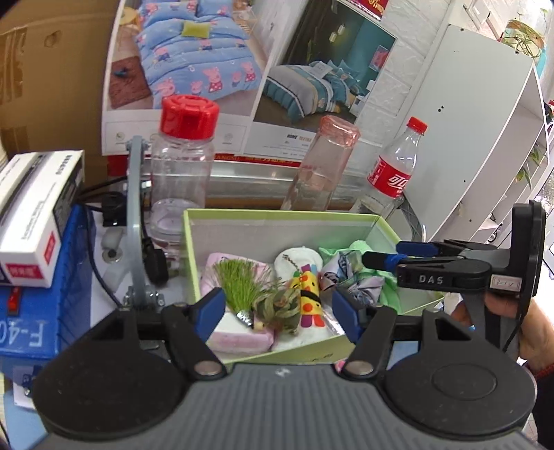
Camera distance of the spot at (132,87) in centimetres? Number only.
22.4
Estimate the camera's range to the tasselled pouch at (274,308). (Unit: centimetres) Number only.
22.5
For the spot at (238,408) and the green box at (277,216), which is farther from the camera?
green box at (277,216)
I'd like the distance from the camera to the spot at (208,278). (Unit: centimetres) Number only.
25.2
